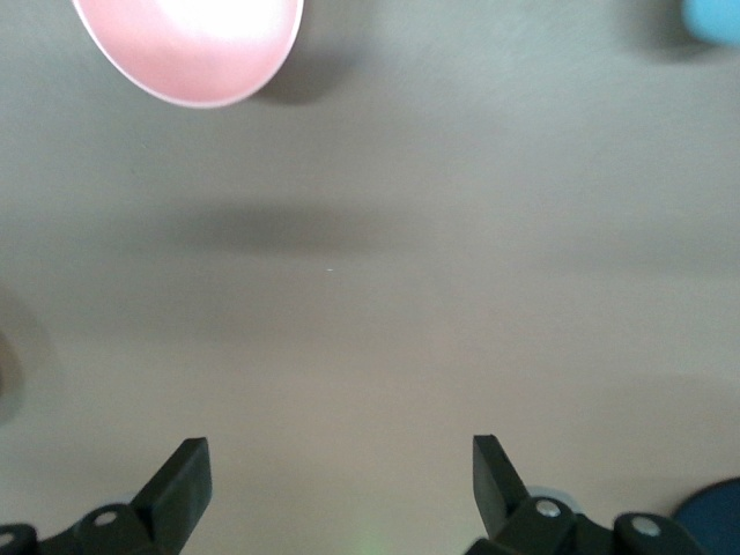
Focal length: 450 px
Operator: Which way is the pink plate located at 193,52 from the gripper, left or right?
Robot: left
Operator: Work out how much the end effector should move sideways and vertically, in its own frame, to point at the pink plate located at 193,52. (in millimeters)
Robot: 111 millimeters left / 198 millimeters up
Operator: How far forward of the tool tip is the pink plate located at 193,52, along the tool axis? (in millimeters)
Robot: 168 millimeters
